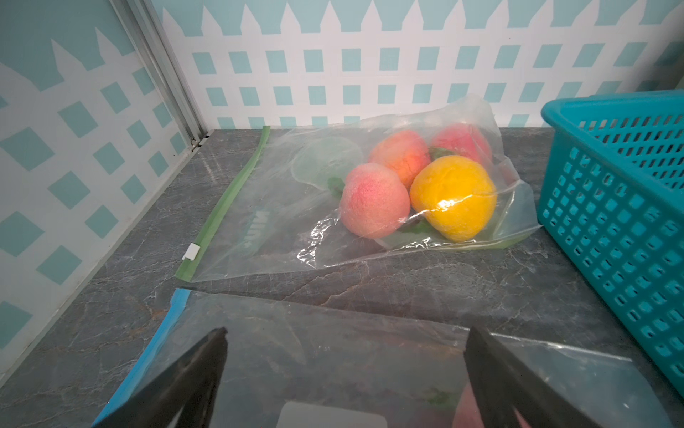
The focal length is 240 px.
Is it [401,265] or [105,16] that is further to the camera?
[105,16]

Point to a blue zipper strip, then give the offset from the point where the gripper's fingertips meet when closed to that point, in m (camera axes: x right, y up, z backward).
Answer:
[157,337], offset (-0.148, -0.046, -0.093)

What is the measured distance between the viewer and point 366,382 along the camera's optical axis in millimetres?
168

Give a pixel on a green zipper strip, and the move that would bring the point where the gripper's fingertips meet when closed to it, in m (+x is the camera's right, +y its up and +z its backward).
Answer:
(226, 203), offset (-0.142, 0.055, -0.191)

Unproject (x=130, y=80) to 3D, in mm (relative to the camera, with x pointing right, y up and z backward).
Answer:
(-306, 169, -339)

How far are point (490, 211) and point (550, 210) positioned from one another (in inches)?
3.37

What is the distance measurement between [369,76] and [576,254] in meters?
0.342

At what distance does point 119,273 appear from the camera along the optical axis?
23.1 centimetres

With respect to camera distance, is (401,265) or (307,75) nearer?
(401,265)

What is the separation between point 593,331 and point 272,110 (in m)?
0.477

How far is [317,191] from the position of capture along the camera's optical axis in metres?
0.297

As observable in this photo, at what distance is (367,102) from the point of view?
418 mm

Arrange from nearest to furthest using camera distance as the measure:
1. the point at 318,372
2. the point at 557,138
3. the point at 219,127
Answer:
the point at 318,372 → the point at 557,138 → the point at 219,127

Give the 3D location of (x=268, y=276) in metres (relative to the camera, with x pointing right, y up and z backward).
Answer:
(-0.071, -0.060, -0.222)

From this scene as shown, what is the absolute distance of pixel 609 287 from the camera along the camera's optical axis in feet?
0.612

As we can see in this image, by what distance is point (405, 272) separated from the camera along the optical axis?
22.3 cm

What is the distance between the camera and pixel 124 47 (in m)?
0.329

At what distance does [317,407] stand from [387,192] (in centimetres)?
15.8

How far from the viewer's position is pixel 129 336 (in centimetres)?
19.1
